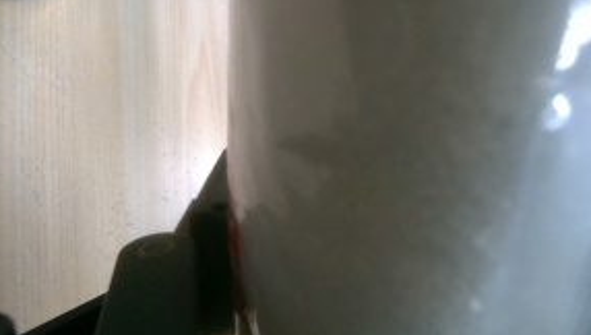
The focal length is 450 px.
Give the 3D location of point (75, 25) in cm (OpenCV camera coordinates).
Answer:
(-9.2, -6.0, 18.9)

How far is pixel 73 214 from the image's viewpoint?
17.4 centimetres

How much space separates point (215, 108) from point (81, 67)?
94 mm

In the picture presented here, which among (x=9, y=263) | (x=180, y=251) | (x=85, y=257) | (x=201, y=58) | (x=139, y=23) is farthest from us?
(x=201, y=58)

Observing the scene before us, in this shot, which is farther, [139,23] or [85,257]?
[139,23]

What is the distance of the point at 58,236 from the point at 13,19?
0.081 meters

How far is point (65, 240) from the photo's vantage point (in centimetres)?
16.9

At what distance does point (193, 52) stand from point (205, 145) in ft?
0.183

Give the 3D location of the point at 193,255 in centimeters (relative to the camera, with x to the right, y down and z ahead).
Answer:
(-1.6, 1.4, 7.2)

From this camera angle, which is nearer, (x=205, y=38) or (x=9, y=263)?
(x=9, y=263)

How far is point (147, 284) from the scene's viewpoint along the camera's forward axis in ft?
0.213

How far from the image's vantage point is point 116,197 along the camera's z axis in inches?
7.63

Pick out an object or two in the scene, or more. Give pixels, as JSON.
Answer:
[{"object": "bag", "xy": [459, 162]}]

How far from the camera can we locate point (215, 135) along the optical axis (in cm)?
26.8

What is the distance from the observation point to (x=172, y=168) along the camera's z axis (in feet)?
0.748

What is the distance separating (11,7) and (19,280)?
97 millimetres

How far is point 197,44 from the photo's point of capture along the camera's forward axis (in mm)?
268

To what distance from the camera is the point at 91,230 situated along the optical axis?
18.0cm
